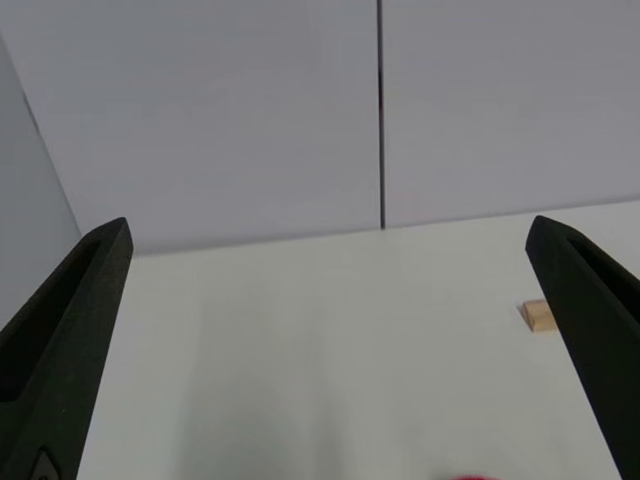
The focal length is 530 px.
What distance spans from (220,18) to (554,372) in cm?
46.4

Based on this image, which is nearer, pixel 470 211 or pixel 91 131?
pixel 91 131

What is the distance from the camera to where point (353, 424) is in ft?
1.473

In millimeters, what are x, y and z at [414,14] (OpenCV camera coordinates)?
(94, -227, 542)

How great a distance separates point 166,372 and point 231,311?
0.102m

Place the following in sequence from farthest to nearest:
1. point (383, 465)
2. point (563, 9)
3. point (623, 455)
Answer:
point (563, 9)
point (383, 465)
point (623, 455)

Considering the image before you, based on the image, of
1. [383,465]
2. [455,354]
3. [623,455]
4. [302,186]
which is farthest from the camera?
[302,186]

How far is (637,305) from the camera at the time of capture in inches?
3.64

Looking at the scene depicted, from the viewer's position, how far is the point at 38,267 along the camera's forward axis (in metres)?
0.540

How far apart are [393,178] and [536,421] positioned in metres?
0.326

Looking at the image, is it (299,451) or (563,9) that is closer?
(299,451)

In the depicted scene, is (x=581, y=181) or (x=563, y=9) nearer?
(x=563, y=9)

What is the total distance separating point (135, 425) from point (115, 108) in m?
0.334

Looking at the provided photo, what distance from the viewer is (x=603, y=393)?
94mm

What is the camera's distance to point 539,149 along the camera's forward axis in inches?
25.63

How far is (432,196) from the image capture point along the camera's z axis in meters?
0.677

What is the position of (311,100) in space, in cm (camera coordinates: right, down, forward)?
(-1.0, -15.3, 58.7)

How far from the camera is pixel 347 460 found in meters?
0.421

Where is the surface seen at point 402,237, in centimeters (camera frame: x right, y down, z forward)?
(10.3, -0.2, 67.6)

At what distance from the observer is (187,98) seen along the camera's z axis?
0.572m

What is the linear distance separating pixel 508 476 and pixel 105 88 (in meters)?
0.529

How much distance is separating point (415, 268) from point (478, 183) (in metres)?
0.145

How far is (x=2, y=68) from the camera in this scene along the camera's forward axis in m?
0.511
